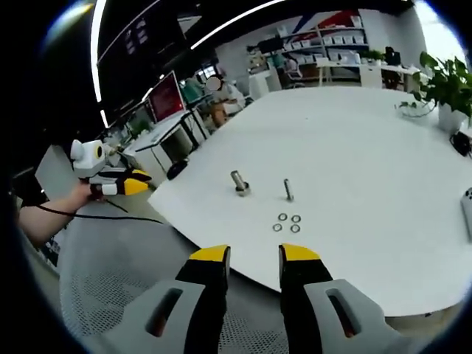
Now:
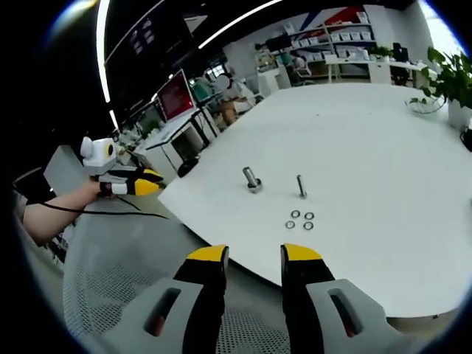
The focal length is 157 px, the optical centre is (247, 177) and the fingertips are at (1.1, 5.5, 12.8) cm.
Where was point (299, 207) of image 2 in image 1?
[286, 210]
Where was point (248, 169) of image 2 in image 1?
[236, 172]
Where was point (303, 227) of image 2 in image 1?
[290, 230]
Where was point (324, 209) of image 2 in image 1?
[312, 212]
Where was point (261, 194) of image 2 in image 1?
[249, 197]
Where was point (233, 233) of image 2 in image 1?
[222, 235]
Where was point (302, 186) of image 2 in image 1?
[289, 190]
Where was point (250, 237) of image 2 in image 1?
[239, 240]
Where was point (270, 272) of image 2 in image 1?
[259, 275]
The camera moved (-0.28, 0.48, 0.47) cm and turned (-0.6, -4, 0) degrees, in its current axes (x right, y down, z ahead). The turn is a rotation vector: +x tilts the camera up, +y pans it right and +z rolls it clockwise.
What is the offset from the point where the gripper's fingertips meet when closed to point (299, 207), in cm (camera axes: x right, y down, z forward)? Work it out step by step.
In image 1: (286, 210)
Lens distortion: small
Without the rotation = (286, 210) rotated by (0.6, 4, 0) degrees = (298, 209)
Parallax in y = 209 - 207 = 2 px, too small to triangulate
Depth ~ 30.2 cm
Right of the camera ~ 10.5 cm
Down from the camera ~ 6.1 cm
Offset = (right, down, depth) - fingertips = (10.5, 6.1, 30.2) - (1.1, 5.5, 12.8) = (9.4, 0.6, 17.4) cm
Between the fingers? no
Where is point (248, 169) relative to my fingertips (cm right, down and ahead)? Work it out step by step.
In image 1: (236, 172)
Lens distortion: small
Without the rotation = (236, 172) rotated by (0.6, 4, 0) degrees = (247, 170)
Parallax in x = 247 - 248 = -1 px, too small to triangulate
Depth ~ 35.7 cm
Right of the camera ~ 0.4 cm
Down from the camera ~ -1.9 cm
Offset = (right, down, depth) - fingertips = (0.4, -1.9, 35.7) - (1.1, 5.5, 12.8) = (-0.7, -7.4, 22.9) cm
Between the fingers? no
